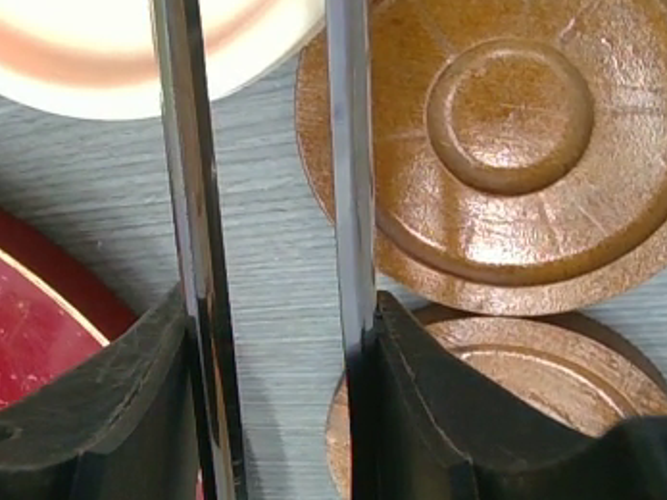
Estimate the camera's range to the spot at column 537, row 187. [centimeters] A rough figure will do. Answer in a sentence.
That's 20 cm.
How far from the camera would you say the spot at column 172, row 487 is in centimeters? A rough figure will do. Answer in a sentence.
The camera is 10 cm from the spot at column 172, row 487.
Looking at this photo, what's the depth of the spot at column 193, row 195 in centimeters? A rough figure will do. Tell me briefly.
About 12 cm.
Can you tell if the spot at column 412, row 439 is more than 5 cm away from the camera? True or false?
true
